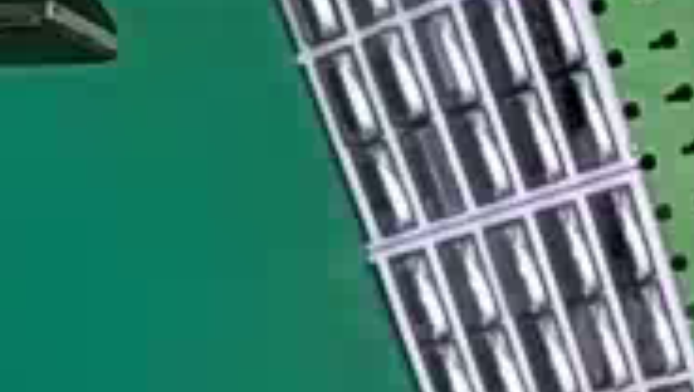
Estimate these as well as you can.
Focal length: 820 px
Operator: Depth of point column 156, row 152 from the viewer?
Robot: About 461 mm.
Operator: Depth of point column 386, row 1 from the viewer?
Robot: About 638 mm.
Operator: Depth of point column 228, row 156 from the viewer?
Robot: About 529 mm.
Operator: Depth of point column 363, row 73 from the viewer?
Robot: About 651 mm.
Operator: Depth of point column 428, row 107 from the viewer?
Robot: About 636 mm.
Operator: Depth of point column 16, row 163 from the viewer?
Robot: About 368 mm.
